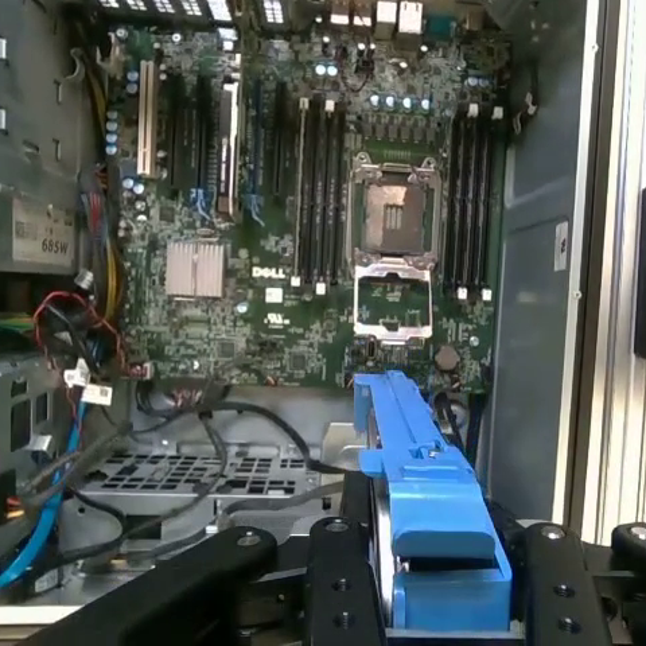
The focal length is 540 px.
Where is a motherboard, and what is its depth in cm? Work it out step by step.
Pixel: (306, 178)
Edge pixels: (112, 190), (500, 205)
Size in the image = sqrt((500 - 112)^2 + (205 - 190)^2) = 388 px
Actual size: about 31.6 cm
Depth = focal length * actual size / size in the image = 540 * 31.6 / 388 = 44.0 cm
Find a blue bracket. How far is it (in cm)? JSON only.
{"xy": [440, 518], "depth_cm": 10.9}
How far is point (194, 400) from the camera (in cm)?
44.0
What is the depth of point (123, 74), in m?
0.414
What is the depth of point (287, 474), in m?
0.410
